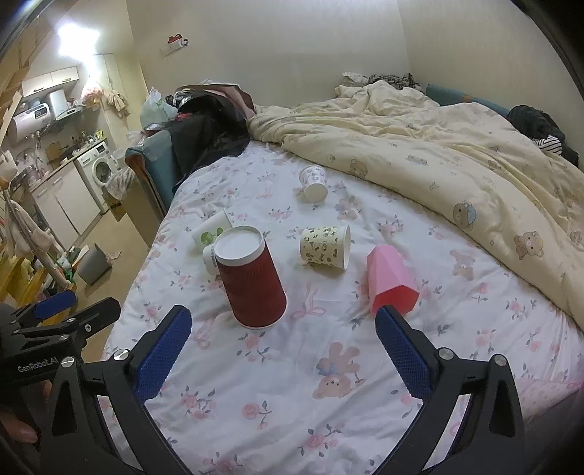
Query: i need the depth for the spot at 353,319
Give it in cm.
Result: 29 cm
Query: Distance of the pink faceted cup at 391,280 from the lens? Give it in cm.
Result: 25 cm
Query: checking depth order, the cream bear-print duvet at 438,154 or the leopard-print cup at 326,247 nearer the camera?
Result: the leopard-print cup
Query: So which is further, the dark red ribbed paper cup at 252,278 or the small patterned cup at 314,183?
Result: the small patterned cup
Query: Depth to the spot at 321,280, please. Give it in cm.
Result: 34 cm
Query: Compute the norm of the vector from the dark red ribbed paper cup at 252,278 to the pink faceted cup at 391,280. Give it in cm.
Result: 17 cm
